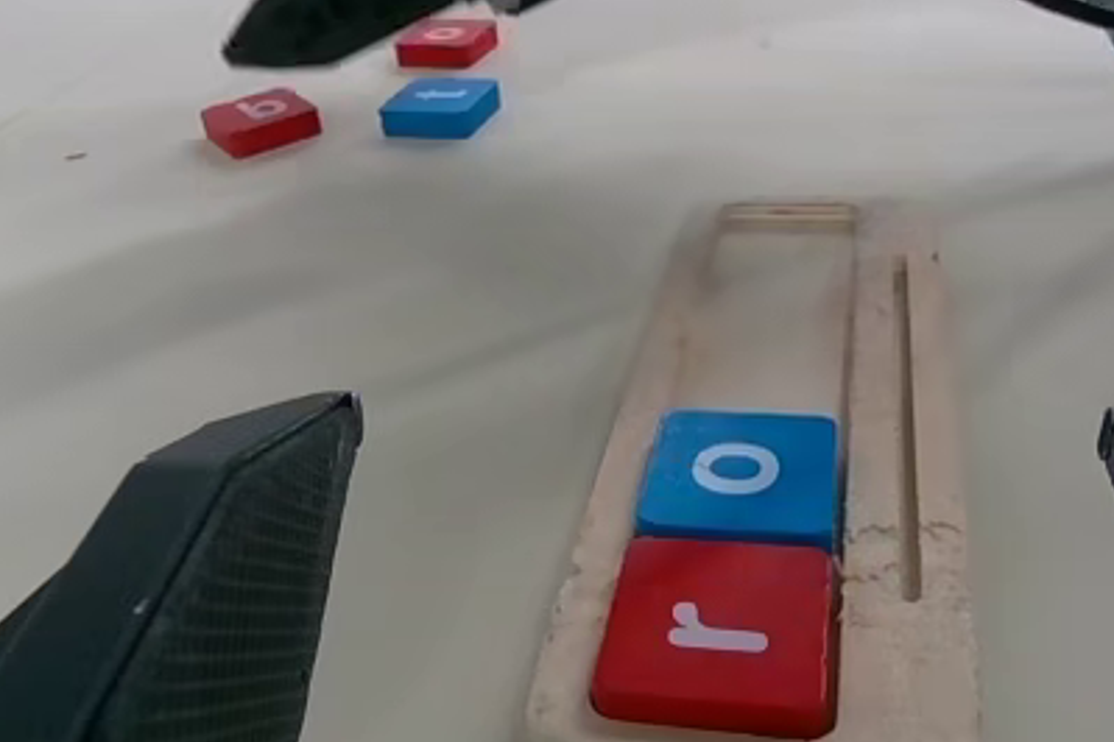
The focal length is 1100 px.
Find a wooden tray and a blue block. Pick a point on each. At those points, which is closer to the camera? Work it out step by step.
Wooden tray: at (811, 308), depth ≈ 22.8 cm
Blue block: at (730, 475), depth ≈ 17.3 cm
Depths: 17.3 < 22.8
Answer: blue block
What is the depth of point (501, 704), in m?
0.155
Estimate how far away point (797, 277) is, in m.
0.240
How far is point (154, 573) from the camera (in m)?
0.065
